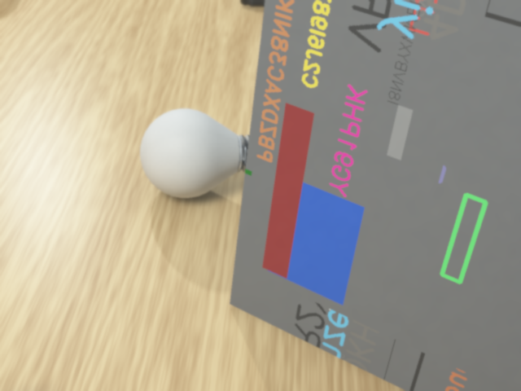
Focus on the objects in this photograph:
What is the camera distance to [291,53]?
194 mm

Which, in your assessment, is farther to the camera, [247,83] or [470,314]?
[247,83]

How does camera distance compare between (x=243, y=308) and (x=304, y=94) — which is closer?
(x=304, y=94)

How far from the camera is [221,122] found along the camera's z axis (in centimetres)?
33.9

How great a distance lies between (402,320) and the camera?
0.212 meters

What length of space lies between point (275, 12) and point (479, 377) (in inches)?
4.18

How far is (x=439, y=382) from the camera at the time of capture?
0.215m

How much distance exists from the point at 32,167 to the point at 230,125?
3.37 inches

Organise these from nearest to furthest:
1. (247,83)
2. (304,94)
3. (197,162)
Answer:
(304,94), (197,162), (247,83)

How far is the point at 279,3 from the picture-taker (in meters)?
0.189

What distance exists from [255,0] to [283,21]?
10.53 inches

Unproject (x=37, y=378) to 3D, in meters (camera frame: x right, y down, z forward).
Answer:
(-0.059, 0.048, 0.213)

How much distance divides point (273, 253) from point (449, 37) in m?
0.082

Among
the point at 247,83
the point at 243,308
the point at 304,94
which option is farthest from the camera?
the point at 247,83

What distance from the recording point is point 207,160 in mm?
272

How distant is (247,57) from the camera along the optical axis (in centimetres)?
39.6

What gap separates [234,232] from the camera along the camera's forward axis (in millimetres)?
276

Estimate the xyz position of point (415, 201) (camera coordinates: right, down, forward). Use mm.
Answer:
(37, 1, 194)

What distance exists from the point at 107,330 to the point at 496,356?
0.352 ft

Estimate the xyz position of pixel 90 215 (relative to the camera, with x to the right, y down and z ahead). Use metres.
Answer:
(-0.058, 0.007, 0.275)

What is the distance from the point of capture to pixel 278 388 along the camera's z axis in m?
0.219

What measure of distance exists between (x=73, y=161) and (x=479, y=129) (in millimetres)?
172

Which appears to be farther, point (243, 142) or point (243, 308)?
point (243, 142)
